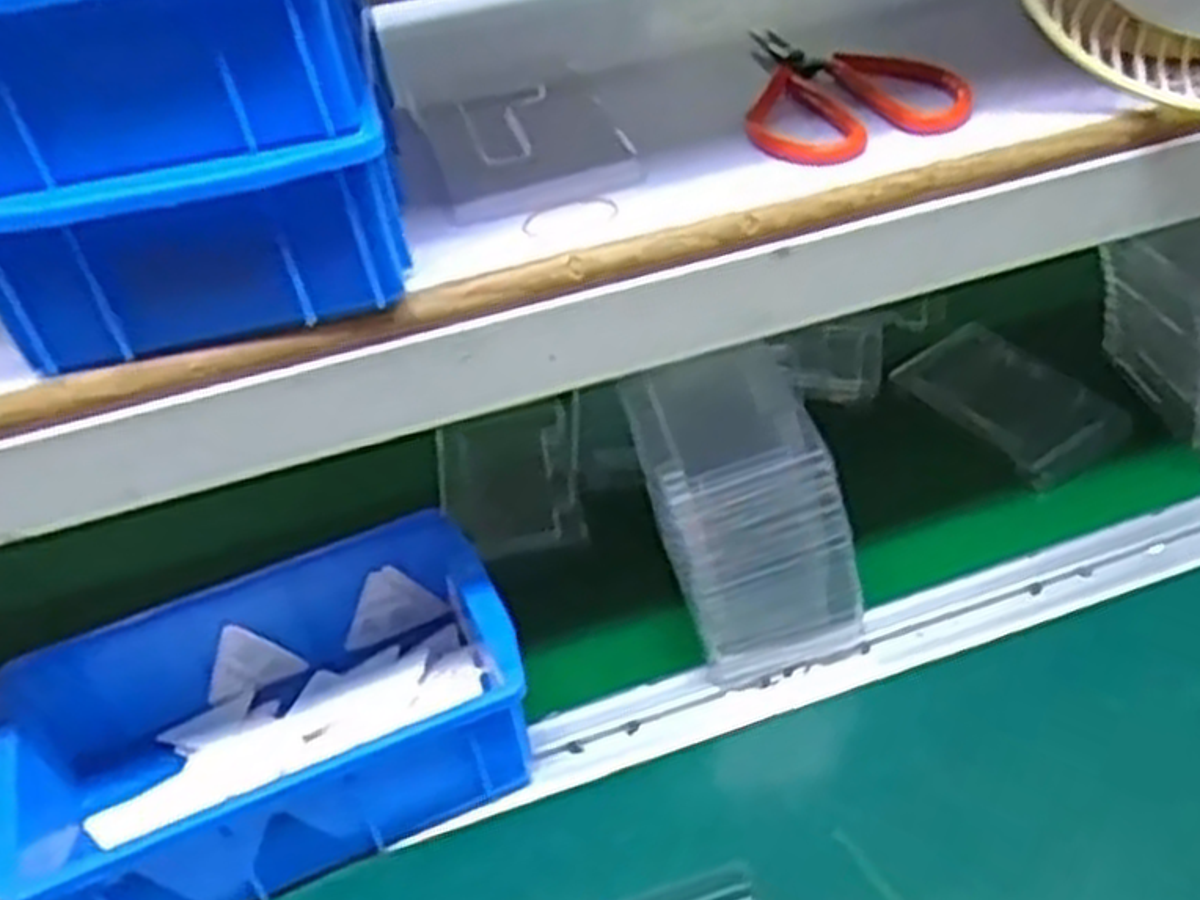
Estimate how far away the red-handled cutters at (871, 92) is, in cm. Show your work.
Opposite edges: (752, 55), (975, 101)
Real size ≈ 9.6 cm
Size in pixels = √((975 - 752)² + (101 - 55)²) = 228 px
Focal length ≈ 1250 px
Depth = focal length · real size / size in pixels = 1250 · 9.6 / 228 = 52.6 cm
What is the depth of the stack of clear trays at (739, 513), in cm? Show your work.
Opposite edges: (706, 354), (799, 665)
Real size ≈ 15.2 cm
Size in pixels = √((799 - 706)² + (665 - 354)²) = 325 px
Depth = focal length · real size / size in pixels = 1250 · 15.2 / 325 = 58.5 cm
